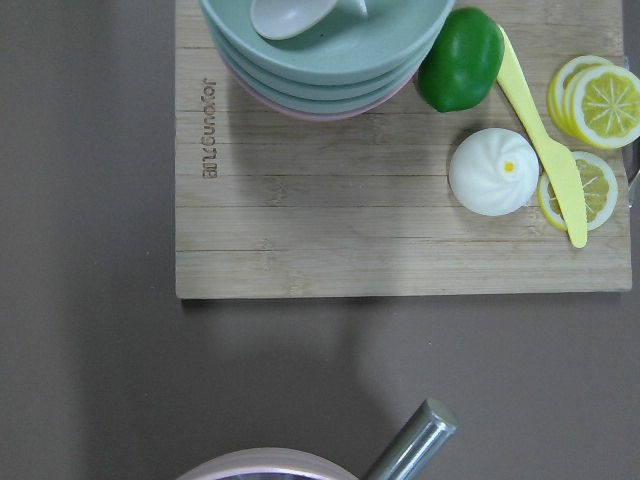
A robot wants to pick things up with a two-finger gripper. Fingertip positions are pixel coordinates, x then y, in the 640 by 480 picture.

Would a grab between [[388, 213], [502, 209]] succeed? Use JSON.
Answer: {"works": false, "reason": "finger_hits_object"}

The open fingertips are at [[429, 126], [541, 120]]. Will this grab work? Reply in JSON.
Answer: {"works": false, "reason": "slips"}

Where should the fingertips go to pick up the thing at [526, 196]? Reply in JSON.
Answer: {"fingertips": [[466, 121], [508, 227]]}

